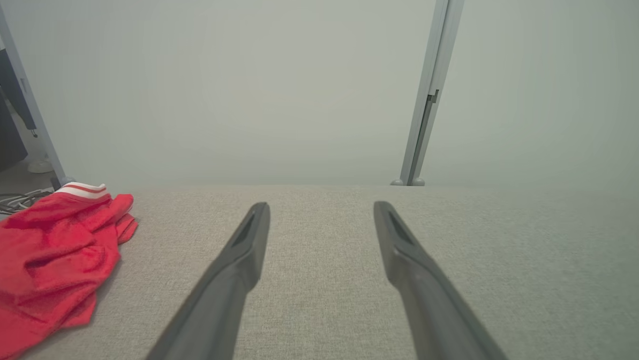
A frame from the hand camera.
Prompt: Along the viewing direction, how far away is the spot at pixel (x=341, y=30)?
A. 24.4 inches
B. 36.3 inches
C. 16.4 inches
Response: A

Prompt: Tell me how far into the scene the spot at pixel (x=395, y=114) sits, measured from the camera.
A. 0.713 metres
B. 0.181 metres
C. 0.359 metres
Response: A

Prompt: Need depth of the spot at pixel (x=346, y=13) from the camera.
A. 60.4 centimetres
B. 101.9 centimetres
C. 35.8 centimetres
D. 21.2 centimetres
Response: A

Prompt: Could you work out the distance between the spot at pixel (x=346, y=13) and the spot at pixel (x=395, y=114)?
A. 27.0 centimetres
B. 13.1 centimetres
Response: A

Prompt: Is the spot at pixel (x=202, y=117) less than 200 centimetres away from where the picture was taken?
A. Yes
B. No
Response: A

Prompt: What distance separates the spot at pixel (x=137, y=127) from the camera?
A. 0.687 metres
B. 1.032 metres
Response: A

